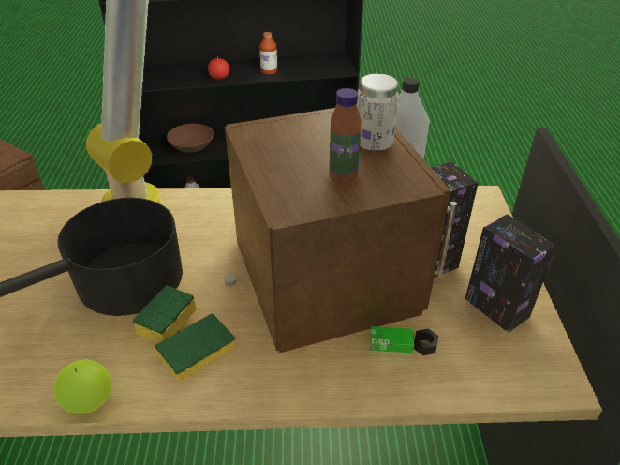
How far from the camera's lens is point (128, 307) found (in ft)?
3.35

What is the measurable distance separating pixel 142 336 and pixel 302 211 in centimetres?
38.1

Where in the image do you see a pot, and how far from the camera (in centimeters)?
[106,247], 115.4 centimeters

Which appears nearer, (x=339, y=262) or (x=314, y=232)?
(x=314, y=232)

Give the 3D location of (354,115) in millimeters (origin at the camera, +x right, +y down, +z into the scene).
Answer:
(63, -165, 820)

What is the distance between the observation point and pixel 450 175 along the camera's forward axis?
1.01m

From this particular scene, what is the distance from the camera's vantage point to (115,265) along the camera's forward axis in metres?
1.13

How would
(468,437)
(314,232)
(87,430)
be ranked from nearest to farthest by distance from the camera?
(314,232)
(87,430)
(468,437)

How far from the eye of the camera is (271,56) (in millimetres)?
2100

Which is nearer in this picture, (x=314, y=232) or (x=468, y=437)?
(x=314, y=232)

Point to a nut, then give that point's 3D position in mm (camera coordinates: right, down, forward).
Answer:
(427, 337), at (202, 179, 982)

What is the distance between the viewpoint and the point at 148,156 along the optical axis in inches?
46.00

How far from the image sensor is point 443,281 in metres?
1.10

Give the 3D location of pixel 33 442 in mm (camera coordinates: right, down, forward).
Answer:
(-795, 602, 1676)

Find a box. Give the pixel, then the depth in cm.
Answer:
(391, 339), 96.2 cm

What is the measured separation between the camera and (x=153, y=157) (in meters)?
2.26

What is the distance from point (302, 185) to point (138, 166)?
1.450ft

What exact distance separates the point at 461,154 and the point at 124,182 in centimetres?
205.7

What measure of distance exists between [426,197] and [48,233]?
0.80 m

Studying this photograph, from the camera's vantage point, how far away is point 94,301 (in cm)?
101.8
